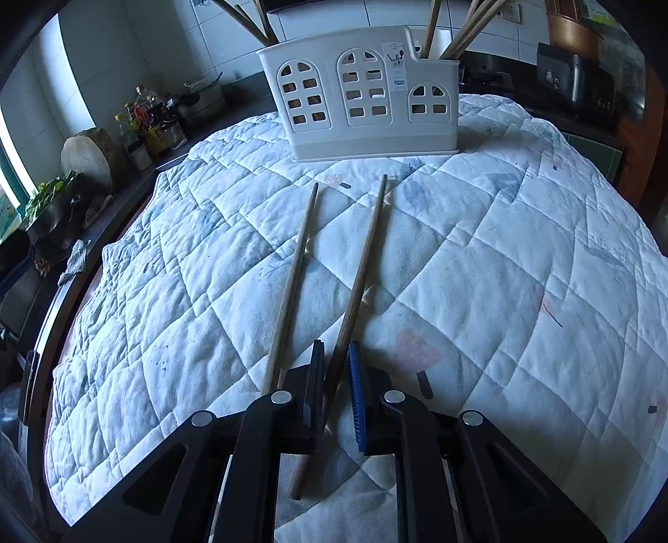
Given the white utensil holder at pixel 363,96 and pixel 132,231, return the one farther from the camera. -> pixel 132,231
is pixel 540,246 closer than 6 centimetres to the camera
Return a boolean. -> false
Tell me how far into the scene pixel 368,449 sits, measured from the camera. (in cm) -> 6.6
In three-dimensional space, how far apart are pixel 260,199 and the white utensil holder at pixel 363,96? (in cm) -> 14.4
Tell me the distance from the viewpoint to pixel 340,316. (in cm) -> 14.2
